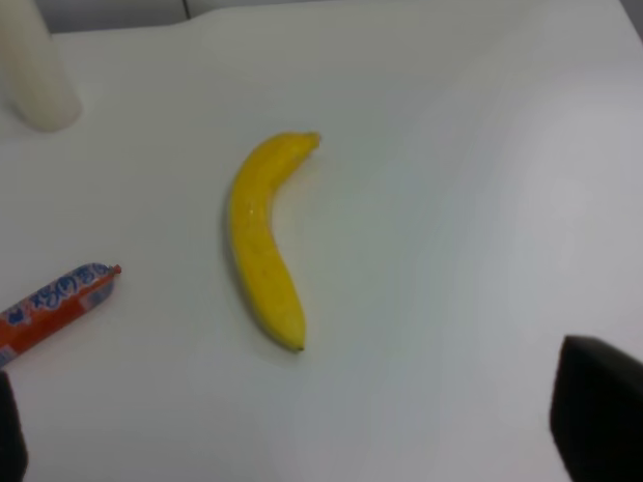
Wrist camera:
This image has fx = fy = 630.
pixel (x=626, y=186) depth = 47.3 cm.
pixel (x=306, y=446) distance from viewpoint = 36.9 cm.
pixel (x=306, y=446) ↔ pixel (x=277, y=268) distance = 11.3 cm.
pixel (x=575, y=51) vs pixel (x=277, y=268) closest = Pixel (x=277, y=268).
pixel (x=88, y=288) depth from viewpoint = 41.6 cm.
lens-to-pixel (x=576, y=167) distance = 48.5 cm.
